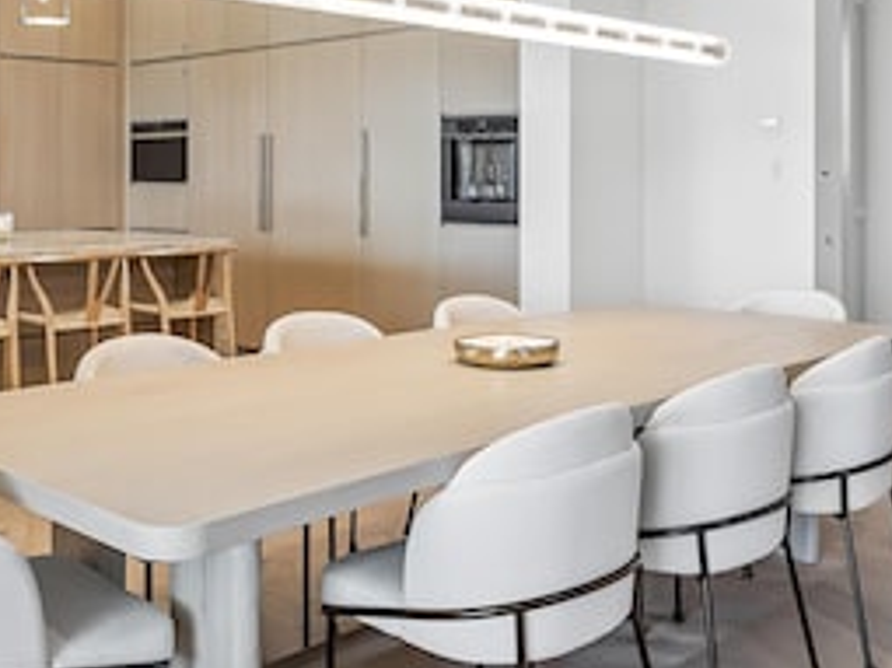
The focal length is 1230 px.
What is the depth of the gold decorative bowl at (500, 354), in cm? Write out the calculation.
Endpoints: (453, 352), (560, 352)
Actual span ≈ 27.6 cm
Span in the image = 560 - 453 = 107 px
Depth = focal length × actual span / span in the image = 1230 × 27.6 / 107 = 317.3 cm
